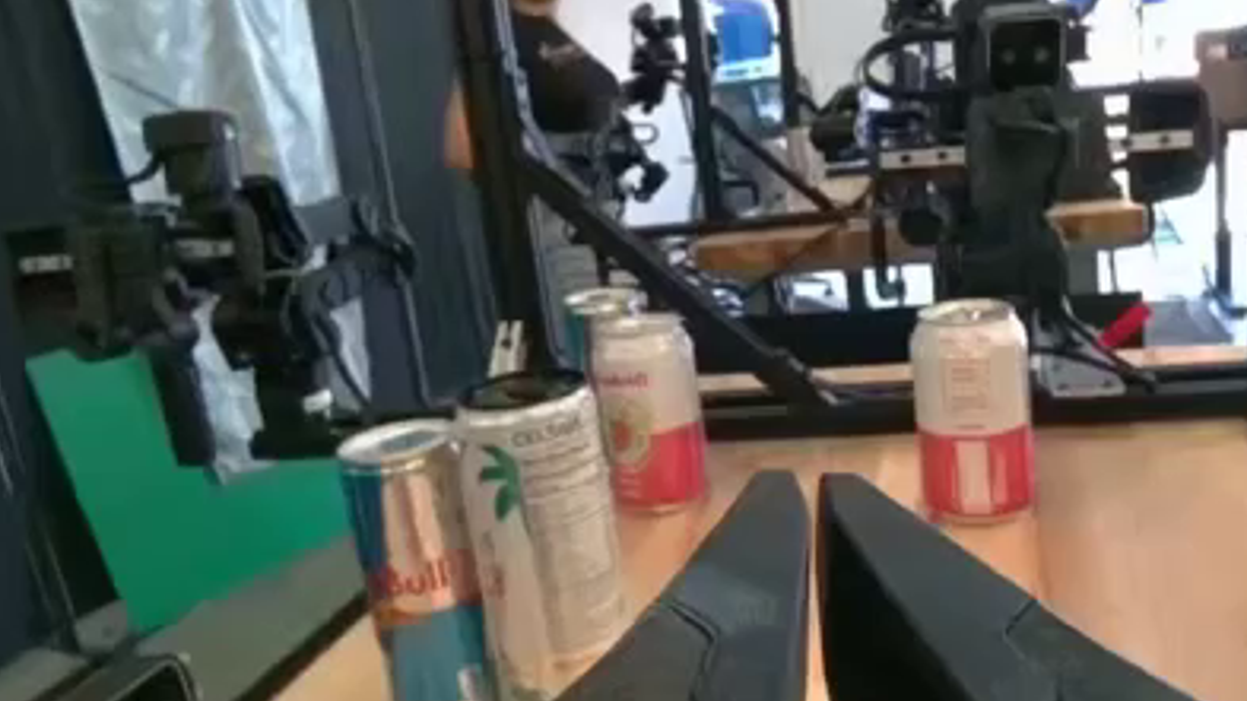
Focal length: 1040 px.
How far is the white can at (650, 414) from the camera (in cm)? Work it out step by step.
Actual span ≈ 12.7 cm
Edges: (636, 315), (664, 509)
Apparent span = √((664 − 636)² + (509 − 315)²) = 196 px
Depth = focal length × actual span ÷ apparent span = 1040 × 12.7 ÷ 196 = 67.4 cm
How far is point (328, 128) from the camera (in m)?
2.68
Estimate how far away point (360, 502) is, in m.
0.42
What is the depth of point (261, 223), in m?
0.84
